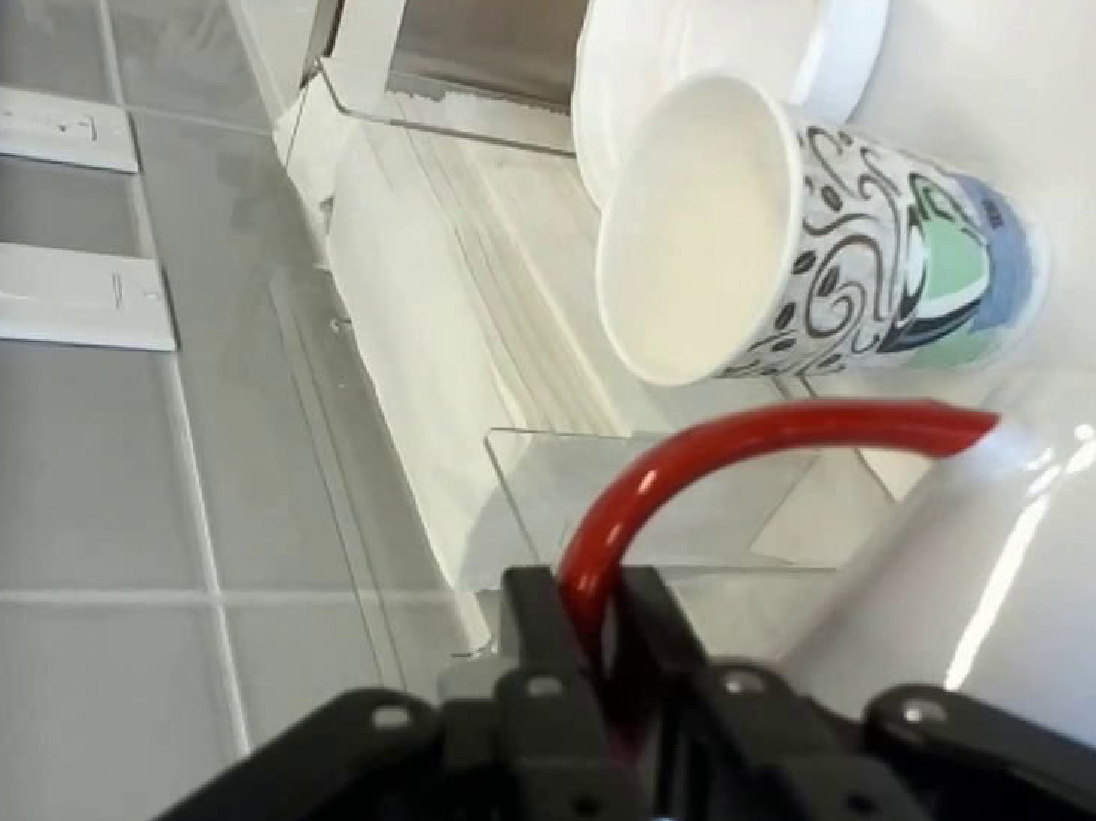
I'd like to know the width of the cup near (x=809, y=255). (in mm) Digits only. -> 69
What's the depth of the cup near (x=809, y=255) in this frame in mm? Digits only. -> 277
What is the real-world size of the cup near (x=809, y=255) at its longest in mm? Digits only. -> 125
